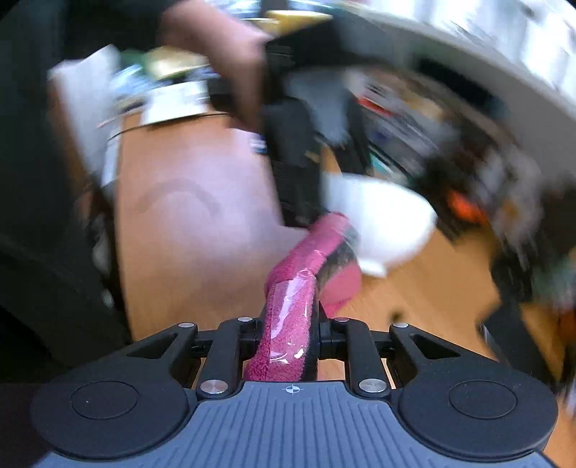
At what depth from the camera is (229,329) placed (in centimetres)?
8.6

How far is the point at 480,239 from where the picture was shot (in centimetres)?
26.8

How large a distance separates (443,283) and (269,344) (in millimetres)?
241

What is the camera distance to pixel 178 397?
0.04 meters

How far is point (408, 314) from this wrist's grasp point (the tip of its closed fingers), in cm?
14.6

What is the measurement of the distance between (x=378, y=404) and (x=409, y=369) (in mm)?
24

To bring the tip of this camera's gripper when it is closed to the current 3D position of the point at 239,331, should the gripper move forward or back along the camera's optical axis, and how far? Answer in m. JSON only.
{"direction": "back", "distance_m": 0.044}

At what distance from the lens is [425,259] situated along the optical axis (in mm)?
245

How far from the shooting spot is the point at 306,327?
0.285ft

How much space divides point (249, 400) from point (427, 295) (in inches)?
9.30

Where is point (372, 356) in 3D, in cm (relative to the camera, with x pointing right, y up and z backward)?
(2.8, -3.9, -6.4)

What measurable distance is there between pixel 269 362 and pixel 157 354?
0.04 m

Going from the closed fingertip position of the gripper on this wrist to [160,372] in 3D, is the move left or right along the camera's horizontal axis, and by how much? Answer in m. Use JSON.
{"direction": "left", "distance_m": 0.041}

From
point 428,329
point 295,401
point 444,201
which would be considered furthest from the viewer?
point 444,201

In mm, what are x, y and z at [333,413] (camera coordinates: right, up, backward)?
(10, -42, -41)

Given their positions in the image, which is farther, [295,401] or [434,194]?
[434,194]

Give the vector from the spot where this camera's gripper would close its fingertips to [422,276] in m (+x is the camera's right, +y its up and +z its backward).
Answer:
(0.157, -0.007, -0.100)

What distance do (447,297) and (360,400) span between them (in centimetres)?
23.7

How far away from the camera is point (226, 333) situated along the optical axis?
0.08m

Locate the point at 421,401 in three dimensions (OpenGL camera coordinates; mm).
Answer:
(34, -42, -39)

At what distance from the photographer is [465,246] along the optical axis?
259 millimetres

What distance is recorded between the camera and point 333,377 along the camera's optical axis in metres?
0.17

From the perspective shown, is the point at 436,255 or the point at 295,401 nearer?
the point at 295,401

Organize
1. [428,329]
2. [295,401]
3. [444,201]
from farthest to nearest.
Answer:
[444,201], [428,329], [295,401]

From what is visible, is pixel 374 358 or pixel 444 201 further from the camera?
pixel 444 201

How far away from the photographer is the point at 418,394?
0.137 feet
